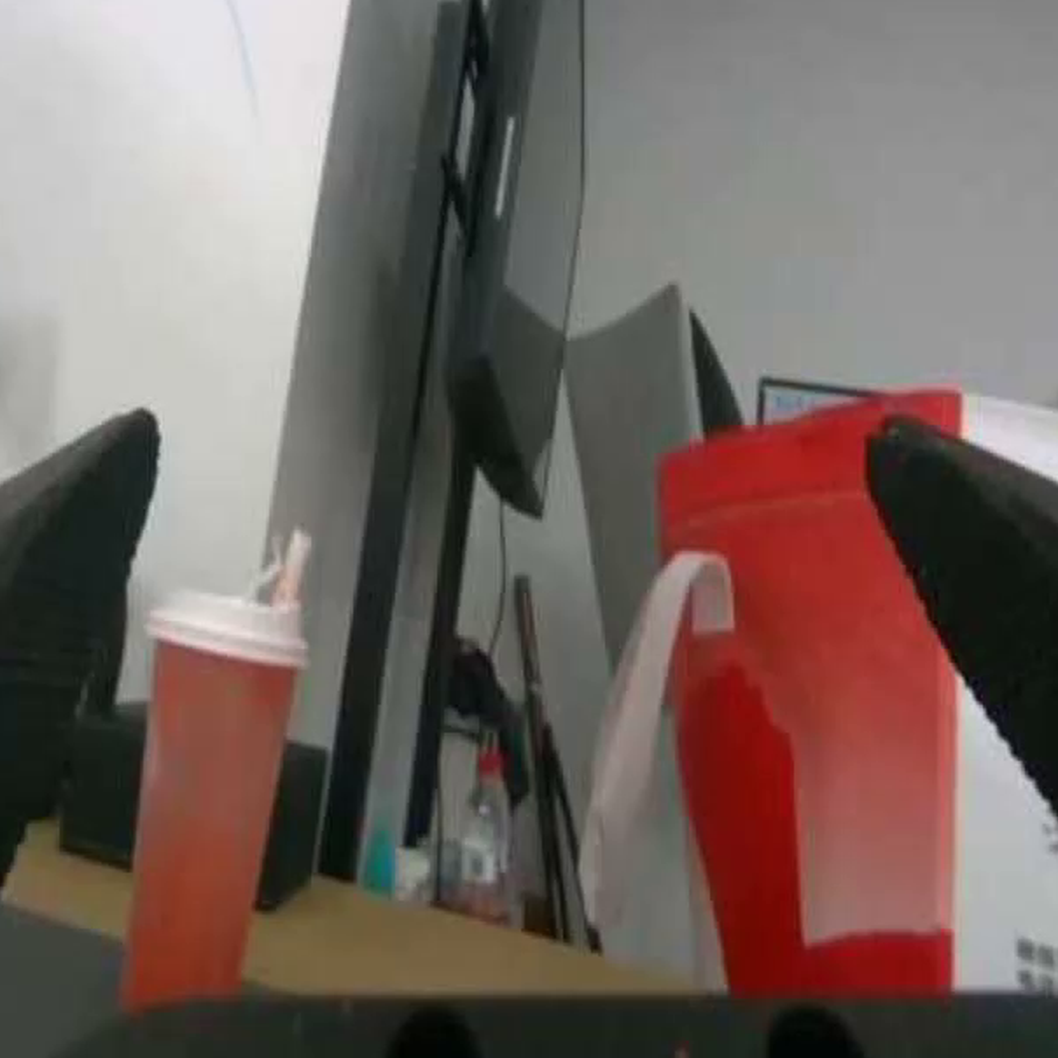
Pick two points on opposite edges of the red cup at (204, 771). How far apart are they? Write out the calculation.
Actual size: about 6.9 cm
Opposite edges: (143, 766), (279, 777)
Apparent size = sqrt((279 - 143)^2 + (777 - 766)^2) = 136 px
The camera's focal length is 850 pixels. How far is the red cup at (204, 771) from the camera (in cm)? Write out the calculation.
Distance = focal length * actual size / apparent size = 850 * 6.9 / 136 = 43.1 cm
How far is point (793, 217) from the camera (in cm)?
273.0
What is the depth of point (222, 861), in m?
0.428
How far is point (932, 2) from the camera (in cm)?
277.1
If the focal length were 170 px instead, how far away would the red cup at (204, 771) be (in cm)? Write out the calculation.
Distance = focal length * actual size / apparent size = 170 * 6.9 / 136 = 8.6 cm
